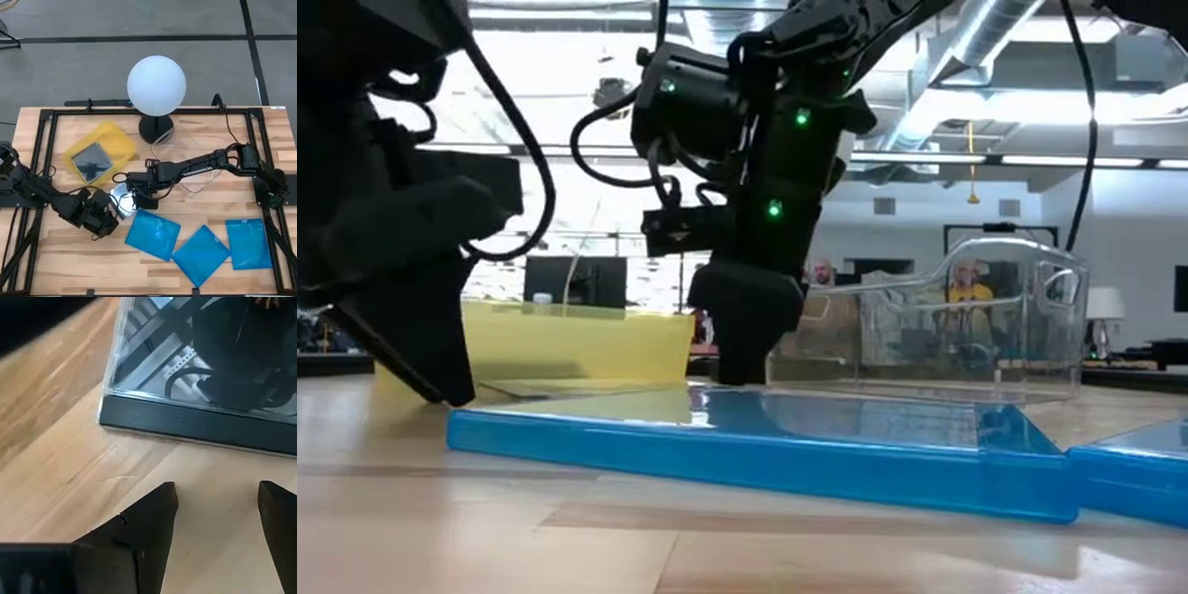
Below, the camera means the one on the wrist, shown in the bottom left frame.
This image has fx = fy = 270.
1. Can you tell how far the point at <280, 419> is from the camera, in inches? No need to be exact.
About 4 inches from the camera.
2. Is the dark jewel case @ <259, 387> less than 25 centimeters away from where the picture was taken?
yes
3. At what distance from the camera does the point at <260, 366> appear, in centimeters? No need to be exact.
Around 11 centimeters.
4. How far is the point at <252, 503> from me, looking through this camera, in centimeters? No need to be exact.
11 centimeters, roughly.
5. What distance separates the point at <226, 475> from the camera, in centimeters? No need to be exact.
11 centimeters.
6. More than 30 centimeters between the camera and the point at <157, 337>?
no
